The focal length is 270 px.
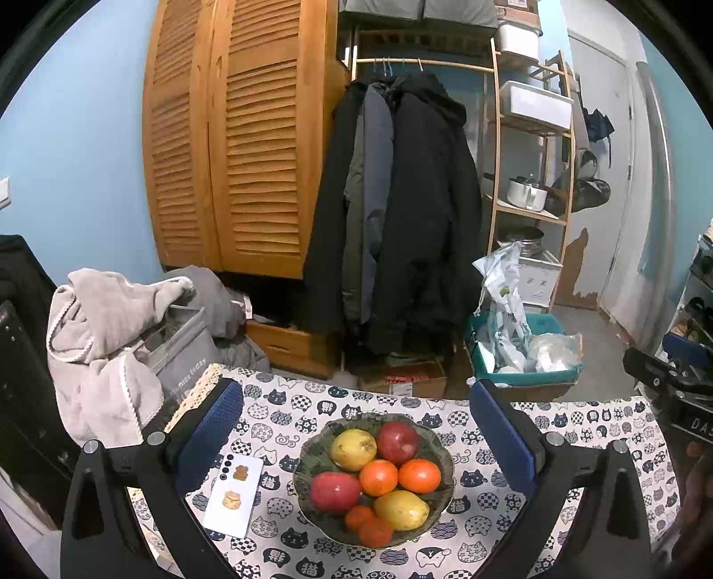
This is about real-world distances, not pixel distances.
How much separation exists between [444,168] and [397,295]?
1.116 ft

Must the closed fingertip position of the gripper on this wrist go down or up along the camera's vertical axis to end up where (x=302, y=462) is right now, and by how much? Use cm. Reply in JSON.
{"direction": "down", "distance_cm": 22.6}

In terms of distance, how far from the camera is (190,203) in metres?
0.783

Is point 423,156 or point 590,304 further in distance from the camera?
point 590,304

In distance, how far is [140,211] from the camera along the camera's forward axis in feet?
2.664

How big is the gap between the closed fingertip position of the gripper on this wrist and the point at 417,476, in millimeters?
310

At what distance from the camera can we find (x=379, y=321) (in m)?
0.684

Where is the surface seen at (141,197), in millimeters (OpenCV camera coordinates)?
(-863, -418, 801)

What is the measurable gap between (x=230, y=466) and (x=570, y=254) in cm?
202.6

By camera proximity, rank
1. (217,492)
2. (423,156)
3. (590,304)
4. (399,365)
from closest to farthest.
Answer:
1. (217,492)
2. (423,156)
3. (399,365)
4. (590,304)

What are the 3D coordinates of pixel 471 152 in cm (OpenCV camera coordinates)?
(47.2, -59.9, 91.5)

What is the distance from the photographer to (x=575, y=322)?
1.371 m

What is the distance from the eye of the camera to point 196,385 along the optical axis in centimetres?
50.1

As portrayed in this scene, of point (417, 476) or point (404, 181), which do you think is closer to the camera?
point (417, 476)

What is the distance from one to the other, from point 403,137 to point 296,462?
0.711 metres

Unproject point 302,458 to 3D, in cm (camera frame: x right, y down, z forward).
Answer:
(-8.3, 25.4, 38.2)

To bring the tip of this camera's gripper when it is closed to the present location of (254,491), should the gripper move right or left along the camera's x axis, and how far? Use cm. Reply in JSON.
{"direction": "left", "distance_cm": 16.0}

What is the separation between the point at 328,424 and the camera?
0.446m

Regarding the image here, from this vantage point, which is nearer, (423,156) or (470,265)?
(423,156)

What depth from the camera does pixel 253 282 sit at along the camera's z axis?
1054 mm

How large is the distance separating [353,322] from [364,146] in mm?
467

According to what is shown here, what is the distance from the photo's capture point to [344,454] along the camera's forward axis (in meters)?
0.373

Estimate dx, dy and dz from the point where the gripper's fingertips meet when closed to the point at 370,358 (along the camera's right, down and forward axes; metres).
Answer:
(0.057, 0.180, 0.870)

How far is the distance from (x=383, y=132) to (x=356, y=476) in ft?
2.338

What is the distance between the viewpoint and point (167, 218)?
0.843 m

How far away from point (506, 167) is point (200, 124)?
114.1 cm

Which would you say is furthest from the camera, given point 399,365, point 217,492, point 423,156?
point 399,365
